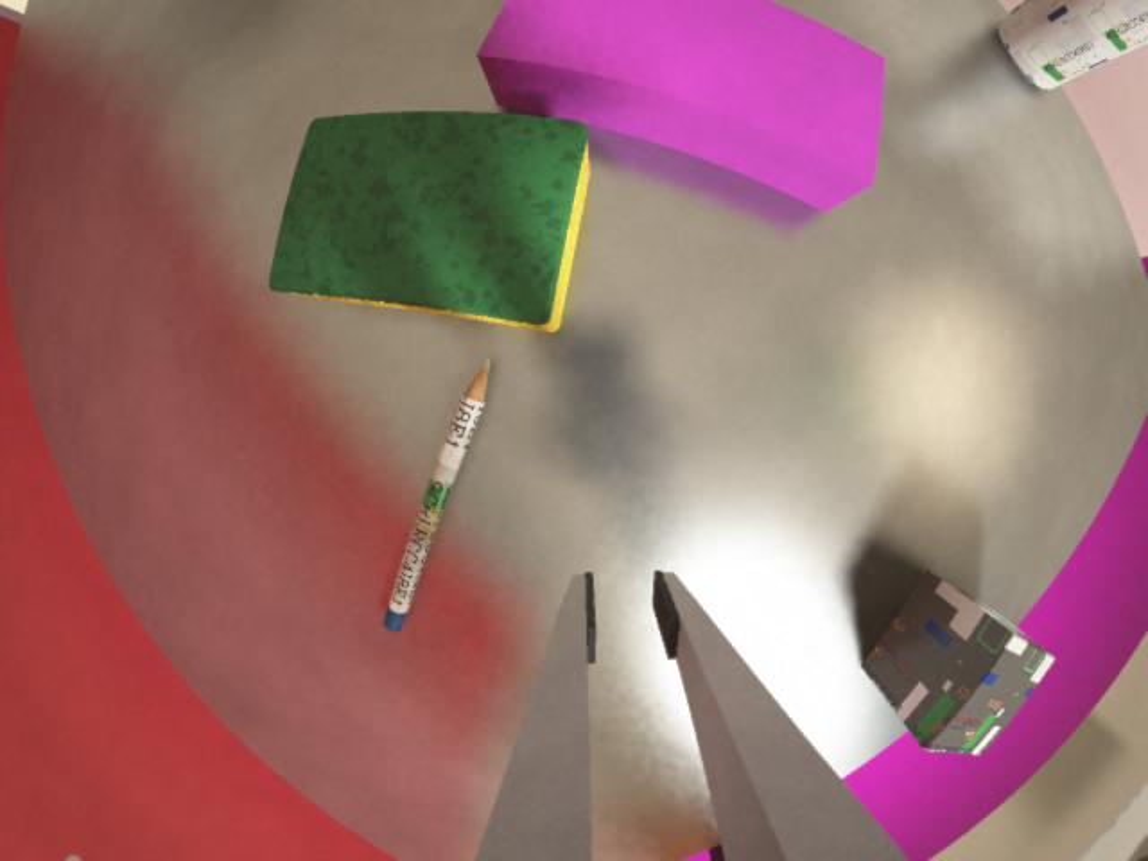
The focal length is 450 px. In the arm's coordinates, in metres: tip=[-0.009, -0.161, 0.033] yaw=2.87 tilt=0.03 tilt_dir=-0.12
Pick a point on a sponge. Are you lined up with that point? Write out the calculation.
Sponge: at (436, 214)
Spot straight below the gripper: (613, 511)
Error right in the image ≈ -0.048 m
Error up in the image ≈ 0.094 m
Image right, in the arm's axes = (cos(yaw), sin(yaw)) = (cos(2.87), sin(2.87)) = (-0.963, 0.268)
Image up, in the arm's axes = (-sin(yaw), cos(yaw)) = (-0.268, -0.963)
Move = error right × image right + error up × image up = -0.048 × (-0.963, 0.268) + 0.094 × (-0.268, -0.963) = (0.021, -0.103) m
New position = tip + move = (-0.009, -0.161) + (0.021, -0.103) = (0.012, -0.264) m
Length of the move = √(0.021² + (-0.103)²) = 0.105 m
Lined up (within 0.02 m)? 0.105 ≥ 0.02, so no
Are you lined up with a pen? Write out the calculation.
Pen: at (436, 497)
Spot straight below the gripper: (613, 511)
Error right in the image ≈ -0.061 m
Error up in the image ≈ 0.007 m
Image right, in the arm's axes = (cos(yaw), sin(yaw)) = (cos(2.87), sin(2.87)) = (-0.963, 0.268)
Image up, in the arm's axes = (-sin(yaw), cos(yaw)) = (-0.268, -0.963)
Move = error right × image right + error up × image up = -0.061 × (-0.963, 0.268) + 0.007 × (-0.268, -0.963) = (0.057, -0.023) m
New position = tip + move = (-0.009, -0.161) + (0.057, -0.023) = (0.048, -0.184) m
Length of the move = √(0.057² + (-0.023)²) = 0.061 m
Lined up (within 0.02 m)? 0.061 ≥ 0.02, so no
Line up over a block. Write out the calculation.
Block: at (702, 83)
Spot straight below the gripper: (613, 511)
Error right in the image ≈ 0.026 m
Error up in the image ≈ 0.137 m
Image right, in the arm's axes = (cos(yaw), sin(yaw)) = (cos(2.87), sin(2.87)) = (-0.963, 0.268)
Image up, in the arm's axes = (-sin(yaw), cos(yaw)) = (-0.268, -0.963)
Move = error right × image right + error up × image up = 0.026 × (-0.963, 0.268) + 0.137 × (-0.268, -0.963) = (-0.062, -0.125) m
New position = tip + move = (-0.009, -0.161) + (-0.062, -0.125) = (-0.071, -0.286) m
Length of the move = √((-0.062)² + (-0.125)²) = 0.140 m
Lined up before moving (within 0.02 m)? 0.140 ≥ 0.02, so no
